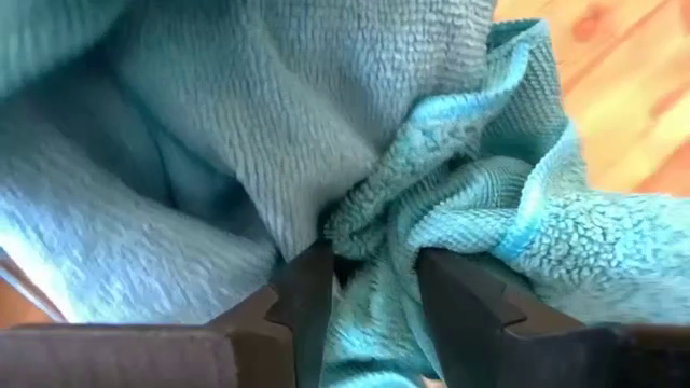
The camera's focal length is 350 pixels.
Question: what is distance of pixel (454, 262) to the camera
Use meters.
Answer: It's roughly 0.085 m from the lens.

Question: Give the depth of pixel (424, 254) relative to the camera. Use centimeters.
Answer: It's 9.4 cm away.

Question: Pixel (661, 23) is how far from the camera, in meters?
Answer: Around 0.287 m.

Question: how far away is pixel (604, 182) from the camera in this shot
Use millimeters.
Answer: Somewhere near 300 mm.

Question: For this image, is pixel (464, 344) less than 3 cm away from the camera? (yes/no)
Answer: no

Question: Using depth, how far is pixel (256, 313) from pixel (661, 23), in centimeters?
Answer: Straight line: 39.2 cm.

